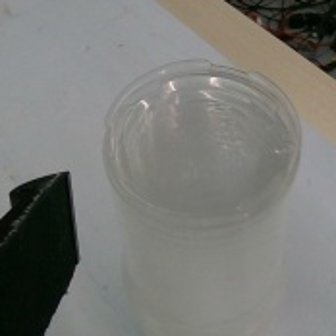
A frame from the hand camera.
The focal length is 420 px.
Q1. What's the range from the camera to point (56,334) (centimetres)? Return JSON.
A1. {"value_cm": 25.7}

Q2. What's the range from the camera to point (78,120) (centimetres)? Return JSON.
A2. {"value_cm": 35.4}

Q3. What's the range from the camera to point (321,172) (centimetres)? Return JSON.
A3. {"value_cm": 30.5}

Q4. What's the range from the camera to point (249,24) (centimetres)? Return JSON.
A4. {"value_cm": 43.5}

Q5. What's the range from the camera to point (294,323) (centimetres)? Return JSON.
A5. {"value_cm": 24.8}

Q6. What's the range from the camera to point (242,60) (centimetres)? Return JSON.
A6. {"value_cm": 40.1}

